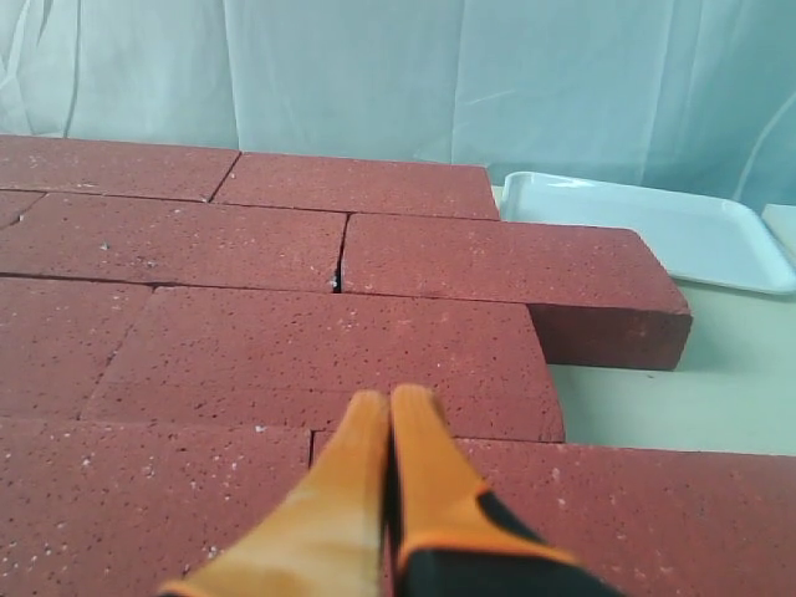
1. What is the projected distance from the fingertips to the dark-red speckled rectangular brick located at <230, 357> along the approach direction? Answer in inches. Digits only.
7.8
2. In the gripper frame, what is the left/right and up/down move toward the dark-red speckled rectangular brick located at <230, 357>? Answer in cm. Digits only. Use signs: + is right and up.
[-8.7, -8.9]
